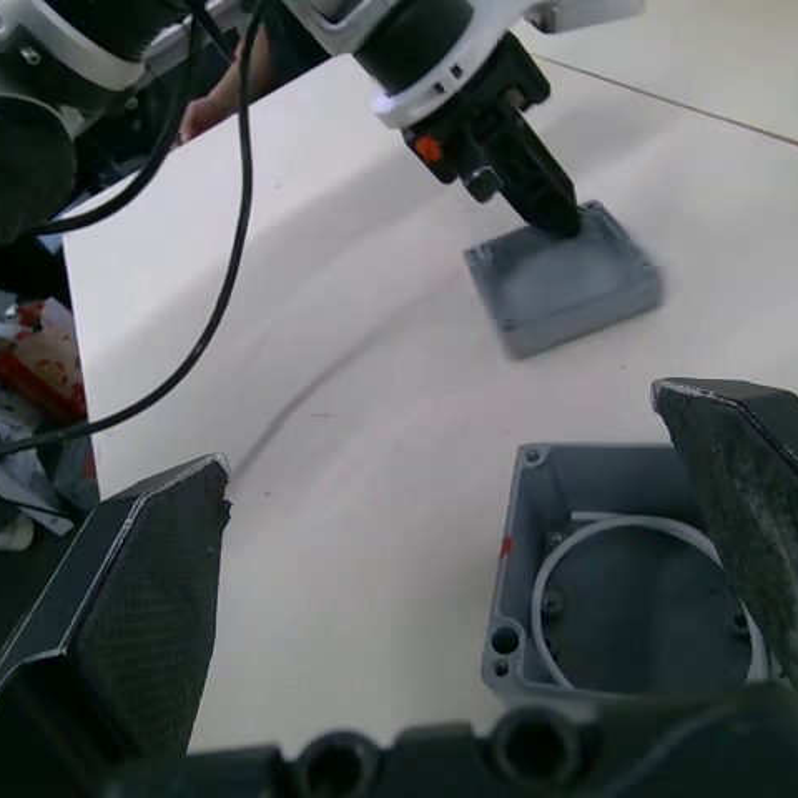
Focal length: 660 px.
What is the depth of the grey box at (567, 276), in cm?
29.7
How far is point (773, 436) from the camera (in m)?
0.07
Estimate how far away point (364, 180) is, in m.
0.43
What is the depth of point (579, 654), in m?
0.19
